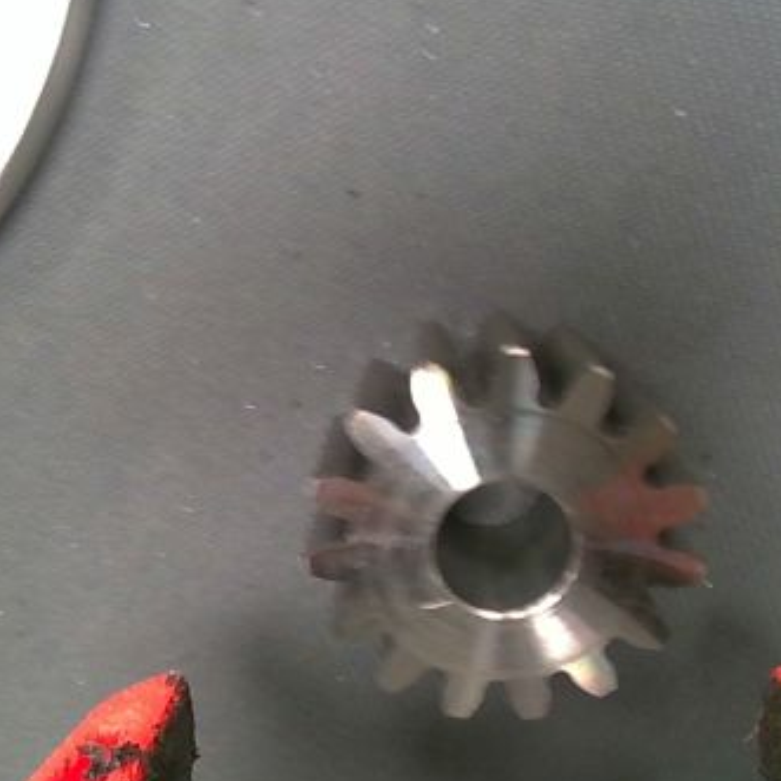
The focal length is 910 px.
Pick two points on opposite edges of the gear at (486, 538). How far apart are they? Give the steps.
Actual span ≈ 3.8 cm
Opposite edges: (383, 648), (614, 403)
Span in the image = √((614 - 383)² + (648 - 403)²) = 337 px
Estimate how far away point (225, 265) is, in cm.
11.0
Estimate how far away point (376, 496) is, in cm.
9.9
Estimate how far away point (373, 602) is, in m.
0.101
